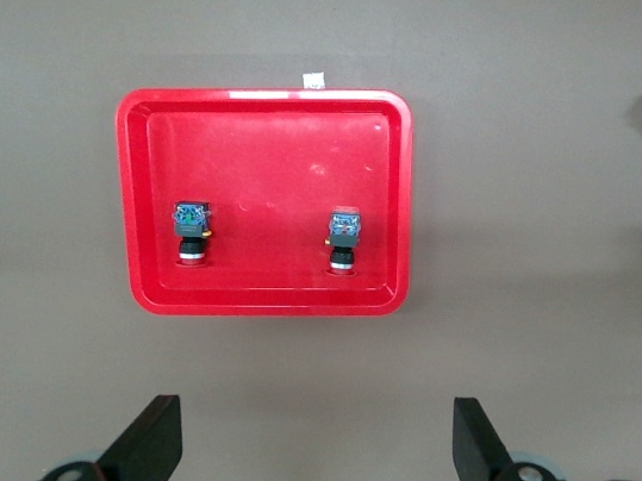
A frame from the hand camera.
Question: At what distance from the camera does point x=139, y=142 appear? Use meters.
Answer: approximately 0.54 m

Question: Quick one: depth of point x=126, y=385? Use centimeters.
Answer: approximately 62 cm

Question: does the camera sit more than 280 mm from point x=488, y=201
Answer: yes

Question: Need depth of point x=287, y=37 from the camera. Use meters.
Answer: approximately 0.52 m

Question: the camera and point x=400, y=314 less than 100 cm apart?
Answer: yes

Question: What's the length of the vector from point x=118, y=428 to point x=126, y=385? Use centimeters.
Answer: approximately 7 cm

